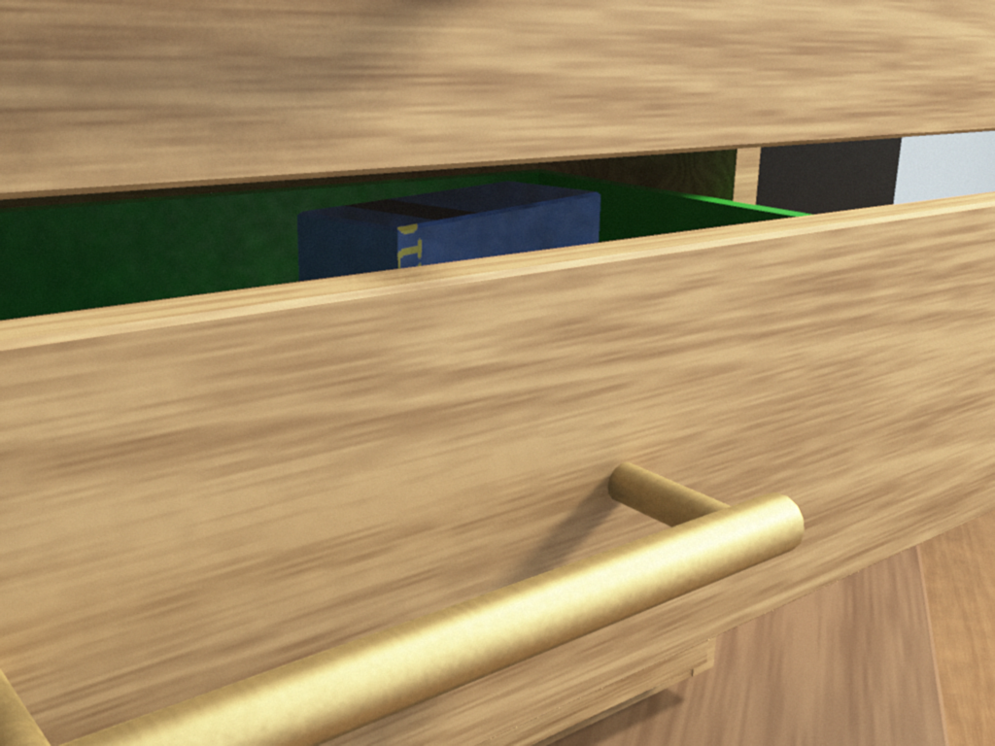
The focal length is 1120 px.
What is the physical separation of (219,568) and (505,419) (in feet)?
0.183

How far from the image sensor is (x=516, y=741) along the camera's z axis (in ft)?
1.253

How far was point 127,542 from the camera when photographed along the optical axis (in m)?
0.157

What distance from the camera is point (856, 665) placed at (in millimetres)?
468

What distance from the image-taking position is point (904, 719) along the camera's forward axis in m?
0.432

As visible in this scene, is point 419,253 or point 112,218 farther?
point 112,218

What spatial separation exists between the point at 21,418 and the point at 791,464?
0.554 feet

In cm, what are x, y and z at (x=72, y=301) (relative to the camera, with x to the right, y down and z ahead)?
(-13.3, -2.2, 35.1)

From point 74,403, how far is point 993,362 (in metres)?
0.243

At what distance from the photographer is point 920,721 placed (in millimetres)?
431

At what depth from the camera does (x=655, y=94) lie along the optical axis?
0.714 feet

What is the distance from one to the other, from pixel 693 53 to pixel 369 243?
0.076m

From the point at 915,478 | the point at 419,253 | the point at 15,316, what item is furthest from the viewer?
the point at 15,316

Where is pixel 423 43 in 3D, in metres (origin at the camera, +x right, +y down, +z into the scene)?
(-0.012, -0.054, 0.182)

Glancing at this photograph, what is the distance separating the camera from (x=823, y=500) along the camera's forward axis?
266 millimetres

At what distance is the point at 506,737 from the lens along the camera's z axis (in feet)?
1.241

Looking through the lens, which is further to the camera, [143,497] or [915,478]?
[915,478]

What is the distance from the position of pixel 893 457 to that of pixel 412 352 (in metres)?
0.153

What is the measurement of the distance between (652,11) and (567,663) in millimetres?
127

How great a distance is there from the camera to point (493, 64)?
7.56 inches

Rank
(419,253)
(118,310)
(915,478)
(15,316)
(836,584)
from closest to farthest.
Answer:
1. (118,310)
2. (419,253)
3. (915,478)
4. (15,316)
5. (836,584)

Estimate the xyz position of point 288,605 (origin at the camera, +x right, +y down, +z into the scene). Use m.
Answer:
(-0.033, 0.037, 0.177)
